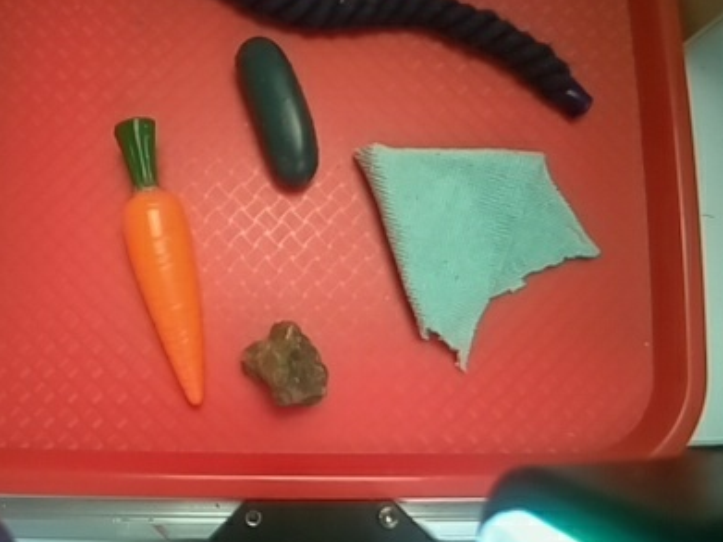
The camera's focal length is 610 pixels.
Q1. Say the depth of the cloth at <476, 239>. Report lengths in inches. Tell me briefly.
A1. It's 11.4 inches away.

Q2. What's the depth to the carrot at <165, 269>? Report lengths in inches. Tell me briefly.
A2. The camera is 10.1 inches from the carrot at <165, 269>.

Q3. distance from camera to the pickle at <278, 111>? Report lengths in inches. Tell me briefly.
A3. Looks like 10.9 inches.

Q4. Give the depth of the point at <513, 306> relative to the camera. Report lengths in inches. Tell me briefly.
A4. 11.7 inches, roughly.

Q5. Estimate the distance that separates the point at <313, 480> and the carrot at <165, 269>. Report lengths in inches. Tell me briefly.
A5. Best guess: 4.4 inches.

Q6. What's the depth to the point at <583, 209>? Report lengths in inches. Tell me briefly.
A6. Roughly 12.3 inches.

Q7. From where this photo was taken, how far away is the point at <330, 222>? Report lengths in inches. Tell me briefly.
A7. Estimated at 11.4 inches.

